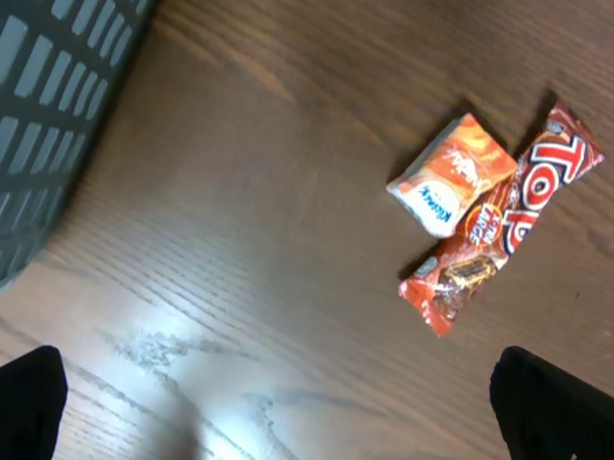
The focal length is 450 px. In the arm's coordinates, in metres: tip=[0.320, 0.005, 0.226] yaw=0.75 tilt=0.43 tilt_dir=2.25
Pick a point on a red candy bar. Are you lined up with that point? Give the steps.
Red candy bar: at (508, 220)
Where the gripper would land: (263, 250)
Error right in the image ≈ 0.168 m
Error up in the image ≈ 0.025 m
Image right, in the arm's axes = (cos(yaw), sin(yaw)) = (cos(0.75), sin(0.75)) = (0.732, 0.682)
Image up, in the arm's axes = (-sin(yaw), cos(yaw)) = (-0.682, 0.732)
Move = error right × image right + error up × image up = 0.168 × (0.732, 0.682) + 0.025 × (-0.682, 0.732) = (0.106, 0.133) m
New position = tip + move = (0.320, 0.005) + (0.106, 0.133) = (0.426, 0.138) m
Length of the move = √(0.106² + 0.133²) = 0.170 m
Lined up (within 0.02 m)? 0.170 ≥ 0.02, so no
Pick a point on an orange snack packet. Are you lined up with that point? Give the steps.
Orange snack packet: at (453, 172)
Where the gripper would land: (263, 250)
Error right in the image ≈ 0.125 m
Error up in the image ≈ 0.057 m
Image right, in the arm's axes = (cos(yaw), sin(yaw)) = (cos(0.75), sin(0.75)) = (0.732, 0.682)
Image up, in the arm's axes = (-sin(yaw), cos(yaw)) = (-0.682, 0.732)
Move = error right × image right + error up × image up = 0.125 × (0.732, 0.682) + 0.057 × (-0.682, 0.732) = (0.053, 0.127) m
New position = tip + move = (0.320, 0.005) + (0.053, 0.127) = (0.373, 0.132) m
Length of the move = √(0.053² + 0.127²) = 0.138 m
Lined up (within 0.02 m)? 0.138 ≥ 0.02, so no
